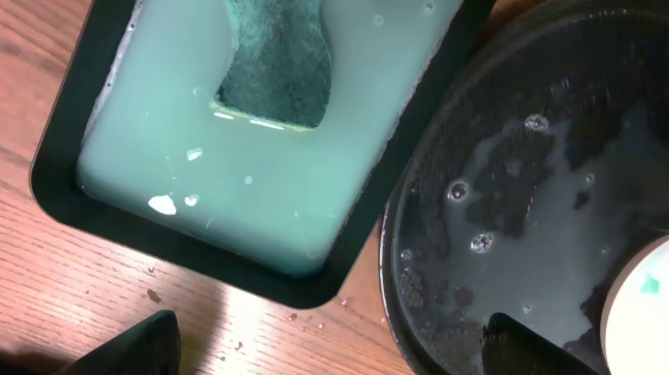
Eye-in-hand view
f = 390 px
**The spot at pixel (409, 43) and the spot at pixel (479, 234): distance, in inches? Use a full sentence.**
The real-world distance between the spot at pixel (409, 43) and the spot at pixel (479, 234) is approximately 5.9 inches.

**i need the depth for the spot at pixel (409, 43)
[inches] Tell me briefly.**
The depth of the spot at pixel (409, 43) is 10.0 inches.

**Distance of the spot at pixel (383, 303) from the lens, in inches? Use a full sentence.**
The spot at pixel (383, 303) is at a depth of 11.2 inches.

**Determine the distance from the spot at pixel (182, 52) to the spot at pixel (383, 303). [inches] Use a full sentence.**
The distance from the spot at pixel (182, 52) to the spot at pixel (383, 303) is 8.5 inches.

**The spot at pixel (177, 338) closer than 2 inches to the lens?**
No

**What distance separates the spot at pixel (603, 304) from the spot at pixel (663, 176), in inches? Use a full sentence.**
The 3D distance between the spot at pixel (603, 304) and the spot at pixel (663, 176) comes to 4.7 inches.

